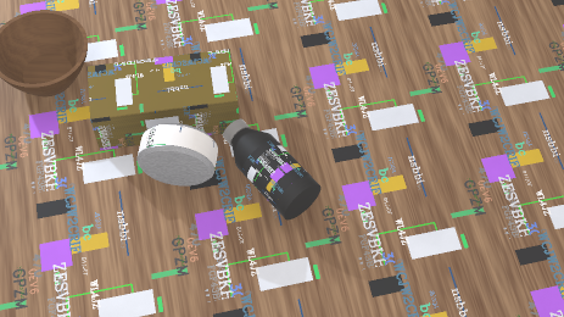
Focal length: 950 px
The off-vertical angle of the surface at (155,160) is 0°.
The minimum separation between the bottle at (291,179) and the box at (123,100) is 5 mm.
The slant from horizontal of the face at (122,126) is 90°.
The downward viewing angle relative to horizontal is 60°.
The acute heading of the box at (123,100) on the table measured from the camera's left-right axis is 9°.
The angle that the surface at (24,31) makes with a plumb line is 21°.
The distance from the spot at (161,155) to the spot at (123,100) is 86 mm.
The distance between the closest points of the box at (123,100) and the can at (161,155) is 18 mm.
